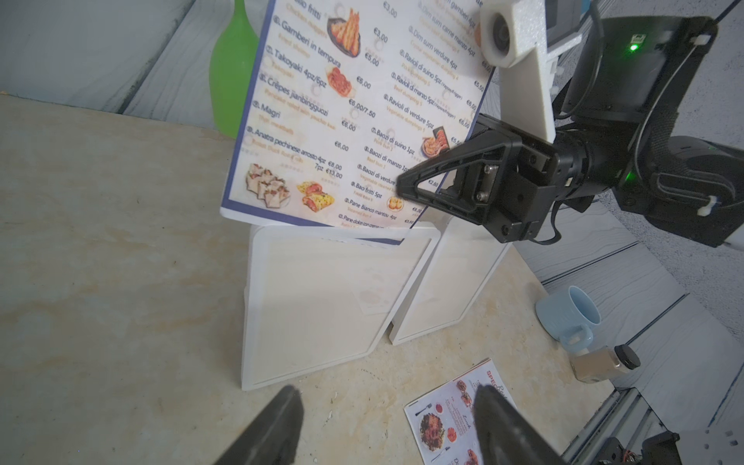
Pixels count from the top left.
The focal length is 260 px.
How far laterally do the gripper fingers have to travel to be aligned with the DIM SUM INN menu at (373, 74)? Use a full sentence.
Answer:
The lateral offset of the DIM SUM INN menu at (373, 74) from the gripper fingertips is 0.4 centimeters left.
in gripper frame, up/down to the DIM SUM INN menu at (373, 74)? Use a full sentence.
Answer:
In the gripper's own frame, the DIM SUM INN menu at (373, 74)'s up/down displacement from the approach line is 10.3 centimeters up.
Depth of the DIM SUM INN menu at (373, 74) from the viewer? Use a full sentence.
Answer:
The z-distance from the camera to the DIM SUM INN menu at (373, 74) is 15.0 centimeters.
